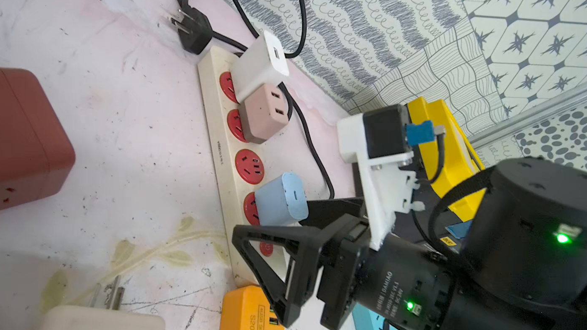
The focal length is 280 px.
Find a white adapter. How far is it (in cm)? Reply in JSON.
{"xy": [261, 67], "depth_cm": 28.0}
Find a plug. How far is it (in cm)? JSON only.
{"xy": [264, 115], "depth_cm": 27.5}
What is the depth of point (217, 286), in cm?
25.8
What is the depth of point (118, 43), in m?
0.270
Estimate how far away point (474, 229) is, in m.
0.165
